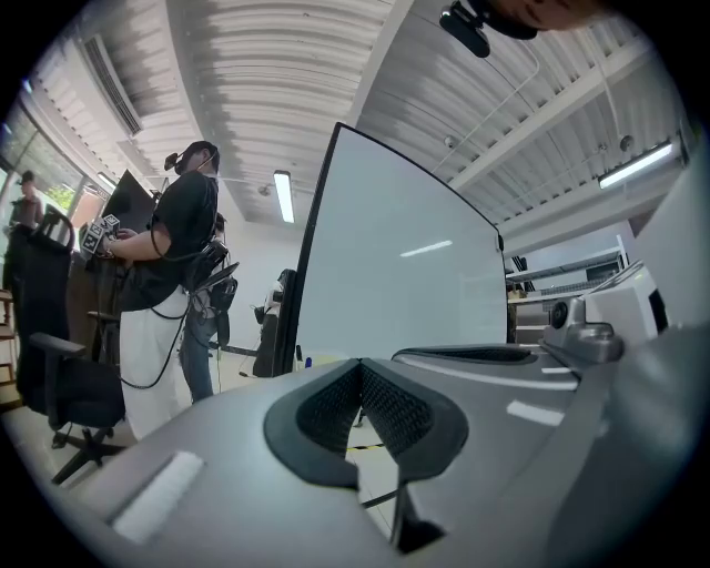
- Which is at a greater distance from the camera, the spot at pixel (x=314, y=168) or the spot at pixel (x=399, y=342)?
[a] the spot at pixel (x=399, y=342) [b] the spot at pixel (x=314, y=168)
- [b]
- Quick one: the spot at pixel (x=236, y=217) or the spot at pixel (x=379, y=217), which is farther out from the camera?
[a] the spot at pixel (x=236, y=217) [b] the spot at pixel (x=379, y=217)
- [a]
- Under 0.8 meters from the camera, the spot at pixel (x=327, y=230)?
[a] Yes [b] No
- [a]
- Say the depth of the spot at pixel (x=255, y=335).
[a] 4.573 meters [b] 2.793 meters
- [b]
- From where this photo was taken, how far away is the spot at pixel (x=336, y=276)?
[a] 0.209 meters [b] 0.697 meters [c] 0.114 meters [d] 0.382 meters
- [d]
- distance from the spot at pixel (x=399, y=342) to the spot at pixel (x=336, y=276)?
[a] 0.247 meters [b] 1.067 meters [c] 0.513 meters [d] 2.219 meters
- [a]
